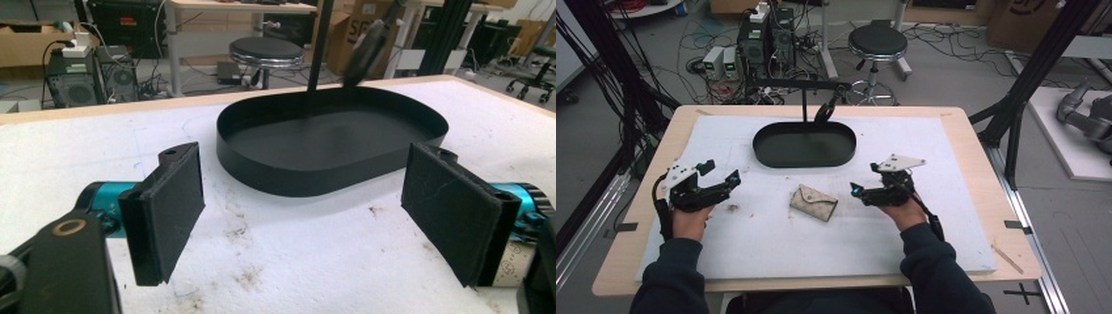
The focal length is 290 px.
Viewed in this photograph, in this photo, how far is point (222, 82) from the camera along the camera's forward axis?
7.089ft

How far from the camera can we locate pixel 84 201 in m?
0.079

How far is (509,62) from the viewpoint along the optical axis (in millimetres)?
3333

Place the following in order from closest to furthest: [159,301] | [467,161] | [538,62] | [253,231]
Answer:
[159,301]
[253,231]
[467,161]
[538,62]

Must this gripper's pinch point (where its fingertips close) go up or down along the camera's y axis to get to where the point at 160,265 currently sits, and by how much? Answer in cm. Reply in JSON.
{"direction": "down", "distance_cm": 2.0}

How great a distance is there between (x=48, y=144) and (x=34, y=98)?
6.048 feet

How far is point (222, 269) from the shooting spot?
189 millimetres

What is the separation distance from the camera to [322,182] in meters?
0.252

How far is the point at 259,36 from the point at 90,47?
1.009 metres

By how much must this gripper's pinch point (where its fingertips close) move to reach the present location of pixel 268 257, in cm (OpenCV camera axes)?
(-1.7, 6.3, 8.7)

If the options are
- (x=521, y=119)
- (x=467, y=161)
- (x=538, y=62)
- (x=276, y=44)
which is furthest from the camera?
(x=538, y=62)

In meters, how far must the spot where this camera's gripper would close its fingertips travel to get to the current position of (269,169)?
0.128

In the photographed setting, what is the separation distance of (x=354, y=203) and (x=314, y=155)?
0.079 meters

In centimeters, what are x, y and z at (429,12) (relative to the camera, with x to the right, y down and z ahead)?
(118.1, -113.4, 220.6)

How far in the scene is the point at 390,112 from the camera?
1.396ft

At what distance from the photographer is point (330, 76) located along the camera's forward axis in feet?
8.261

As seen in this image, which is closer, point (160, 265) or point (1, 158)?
point (160, 265)

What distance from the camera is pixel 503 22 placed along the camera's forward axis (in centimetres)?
325.6

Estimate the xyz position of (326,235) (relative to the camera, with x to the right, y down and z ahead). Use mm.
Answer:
(38, 61, 223)

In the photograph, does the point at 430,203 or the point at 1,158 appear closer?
the point at 430,203

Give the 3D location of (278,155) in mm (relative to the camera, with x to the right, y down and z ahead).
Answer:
(0, -2, 308)

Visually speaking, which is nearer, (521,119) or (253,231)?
(253,231)

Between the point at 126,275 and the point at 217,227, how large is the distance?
0.218 ft

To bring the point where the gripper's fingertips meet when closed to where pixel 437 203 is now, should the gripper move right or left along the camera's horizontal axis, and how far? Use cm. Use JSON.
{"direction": "right", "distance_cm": 3.8}

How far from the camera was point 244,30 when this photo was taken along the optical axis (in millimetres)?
1933

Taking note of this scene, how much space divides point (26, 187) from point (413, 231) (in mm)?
320

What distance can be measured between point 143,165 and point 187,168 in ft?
0.678
